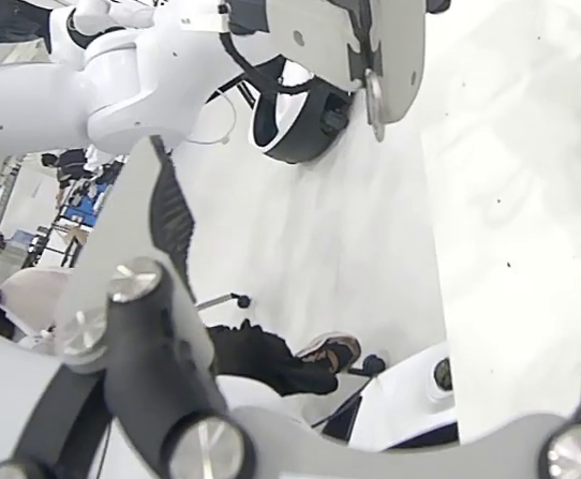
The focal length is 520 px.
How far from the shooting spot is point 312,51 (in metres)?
0.18

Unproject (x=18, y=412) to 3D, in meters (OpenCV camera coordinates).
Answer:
(-0.192, 0.121, 0.421)

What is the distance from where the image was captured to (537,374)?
28.6cm

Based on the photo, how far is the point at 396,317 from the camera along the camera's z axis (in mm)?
1843

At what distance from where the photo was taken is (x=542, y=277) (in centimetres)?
29.6

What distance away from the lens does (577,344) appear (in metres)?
0.26

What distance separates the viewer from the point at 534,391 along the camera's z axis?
0.28 m

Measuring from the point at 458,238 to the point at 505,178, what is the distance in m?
0.06

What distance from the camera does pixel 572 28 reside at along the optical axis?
0.32m

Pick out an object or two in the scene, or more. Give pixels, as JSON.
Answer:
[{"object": "key", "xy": [377, 102]}]

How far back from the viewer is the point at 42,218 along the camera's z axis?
5366 mm

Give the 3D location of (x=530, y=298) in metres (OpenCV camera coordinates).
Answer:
(0.145, 0.037, 0.303)
